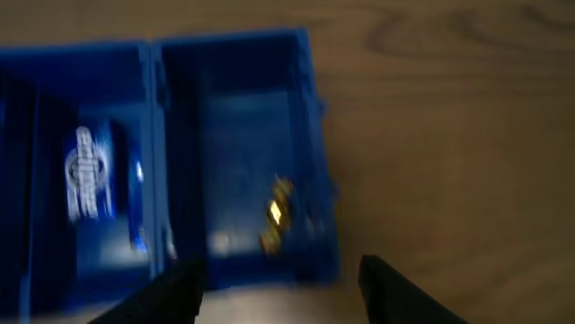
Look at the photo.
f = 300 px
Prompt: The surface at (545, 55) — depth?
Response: 29.7 cm

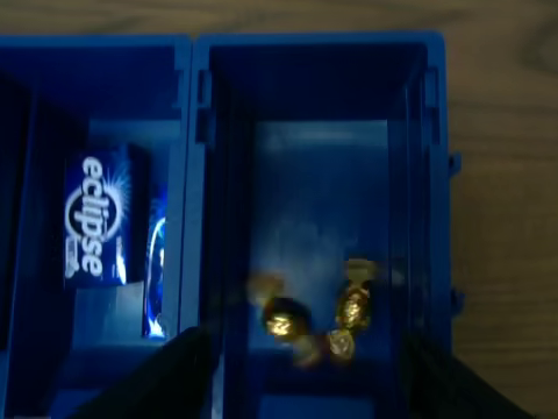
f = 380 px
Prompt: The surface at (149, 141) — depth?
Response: 23.4 cm

